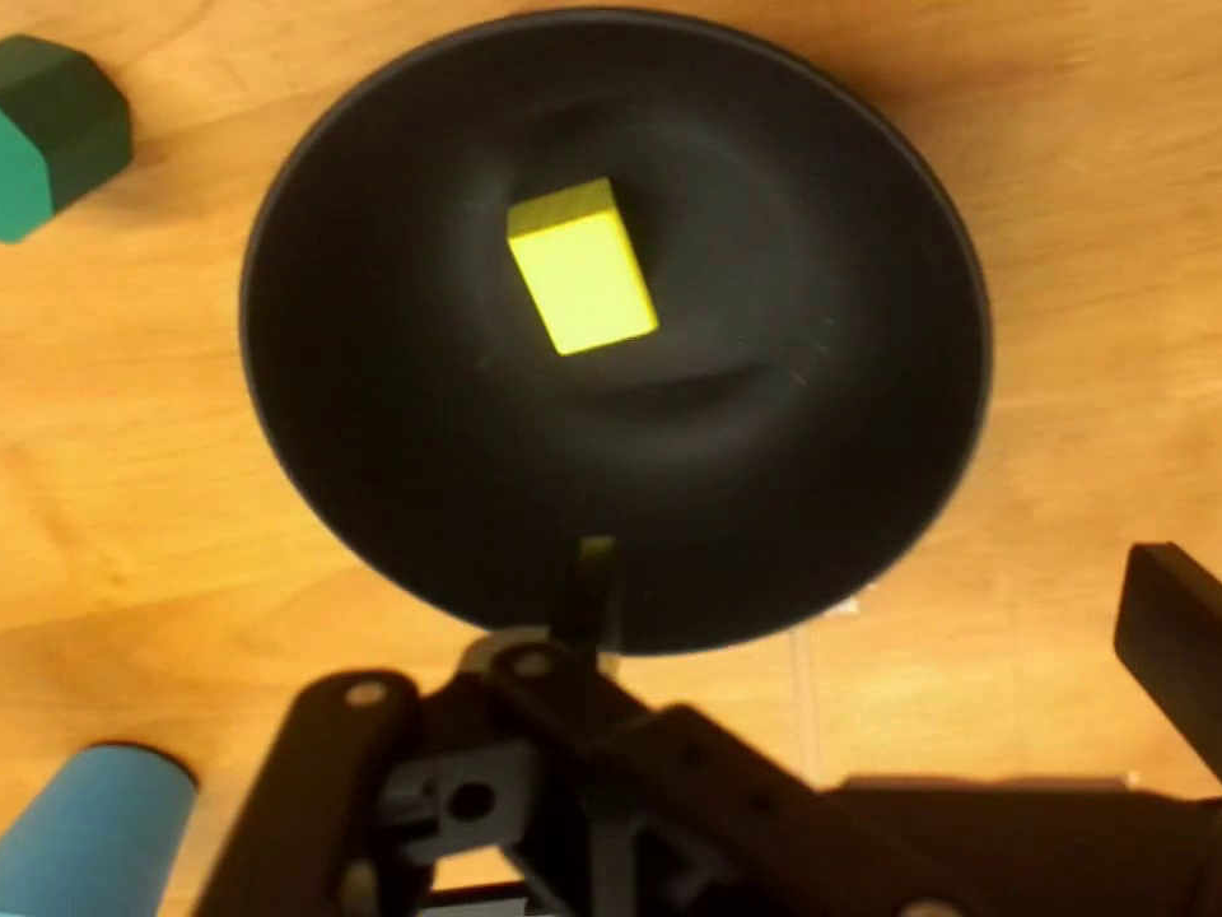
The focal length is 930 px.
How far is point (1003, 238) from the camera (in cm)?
26.1
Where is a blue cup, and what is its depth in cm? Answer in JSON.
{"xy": [82, 833], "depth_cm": 37.2}
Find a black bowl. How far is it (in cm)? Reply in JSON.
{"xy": [764, 445], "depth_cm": 29.0}
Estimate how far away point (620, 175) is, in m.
0.25
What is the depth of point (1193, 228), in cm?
25.7
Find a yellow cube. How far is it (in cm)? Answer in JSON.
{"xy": [586, 273], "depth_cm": 23.9}
